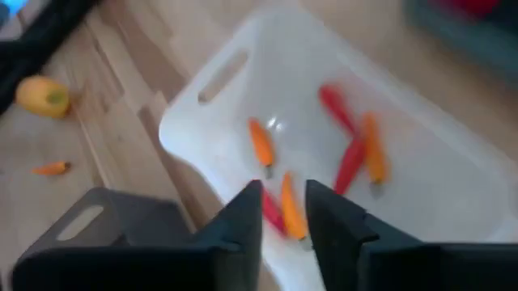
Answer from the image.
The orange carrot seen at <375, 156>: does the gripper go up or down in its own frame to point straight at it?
down

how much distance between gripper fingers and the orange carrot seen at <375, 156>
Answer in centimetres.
about 12.4cm

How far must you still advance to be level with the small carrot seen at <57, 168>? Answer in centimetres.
about 23.0cm

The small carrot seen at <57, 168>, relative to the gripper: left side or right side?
left

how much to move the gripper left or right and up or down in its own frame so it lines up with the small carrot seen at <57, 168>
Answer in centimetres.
left 29.7cm; down 10.0cm

